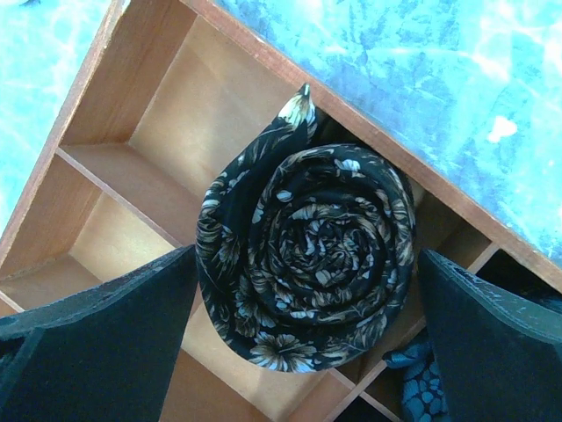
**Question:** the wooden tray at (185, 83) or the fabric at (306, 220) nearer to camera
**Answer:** the fabric

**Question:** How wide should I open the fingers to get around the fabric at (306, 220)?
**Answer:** approx. 80 millimetres

